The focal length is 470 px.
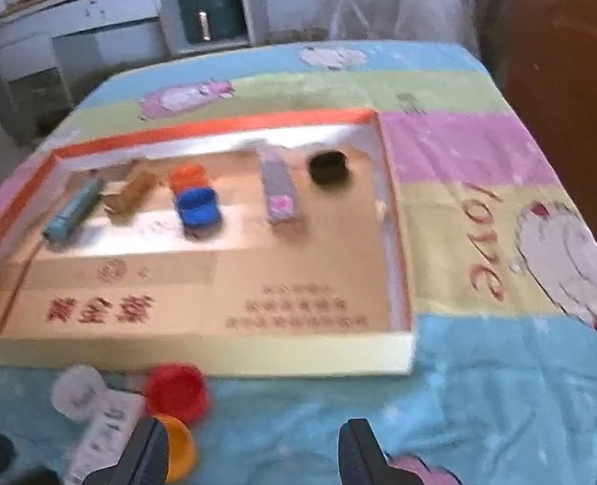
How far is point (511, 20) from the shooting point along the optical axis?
3.015 feet

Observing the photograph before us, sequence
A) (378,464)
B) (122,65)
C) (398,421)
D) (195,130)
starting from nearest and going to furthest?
(378,464) → (398,421) → (195,130) → (122,65)

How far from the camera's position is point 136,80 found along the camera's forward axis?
0.628 meters

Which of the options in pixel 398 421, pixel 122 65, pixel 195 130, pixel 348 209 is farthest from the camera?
pixel 122 65

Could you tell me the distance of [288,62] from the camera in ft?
1.900

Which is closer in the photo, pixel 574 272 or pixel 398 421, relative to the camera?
pixel 398 421

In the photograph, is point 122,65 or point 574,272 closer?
point 574,272

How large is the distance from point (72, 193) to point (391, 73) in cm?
37.2

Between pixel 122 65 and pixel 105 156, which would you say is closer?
pixel 105 156

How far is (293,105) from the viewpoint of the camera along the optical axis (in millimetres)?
466

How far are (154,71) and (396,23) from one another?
45.46 inches

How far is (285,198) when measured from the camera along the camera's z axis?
29.8 cm

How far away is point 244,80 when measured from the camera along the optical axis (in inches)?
21.32

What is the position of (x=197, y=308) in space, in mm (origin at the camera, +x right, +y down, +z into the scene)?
(-58, 37, 261)

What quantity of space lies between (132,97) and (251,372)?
1.555 ft

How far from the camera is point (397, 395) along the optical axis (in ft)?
0.678

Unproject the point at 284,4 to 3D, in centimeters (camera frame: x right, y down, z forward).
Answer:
(-4.3, -106.1, 188.9)

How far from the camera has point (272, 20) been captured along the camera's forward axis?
1931 millimetres

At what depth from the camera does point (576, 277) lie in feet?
0.836

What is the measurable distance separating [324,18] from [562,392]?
2.038 metres

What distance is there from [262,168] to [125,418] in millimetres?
195

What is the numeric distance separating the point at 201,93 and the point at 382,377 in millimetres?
429

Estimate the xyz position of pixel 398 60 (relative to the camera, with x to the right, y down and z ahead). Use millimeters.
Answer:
(129, -235, 558)
